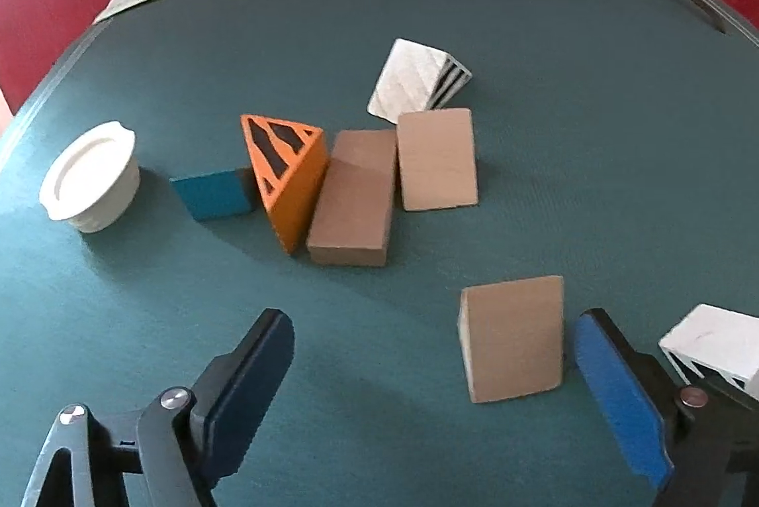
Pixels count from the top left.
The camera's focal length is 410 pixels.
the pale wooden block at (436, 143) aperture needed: 29 millimeters.
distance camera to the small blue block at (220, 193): 145 millimeters.
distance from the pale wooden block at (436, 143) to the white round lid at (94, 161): 172 millimeters.
